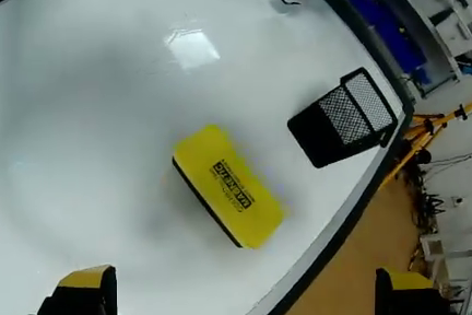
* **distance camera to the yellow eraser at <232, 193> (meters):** 0.193
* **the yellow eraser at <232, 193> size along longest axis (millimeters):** 111
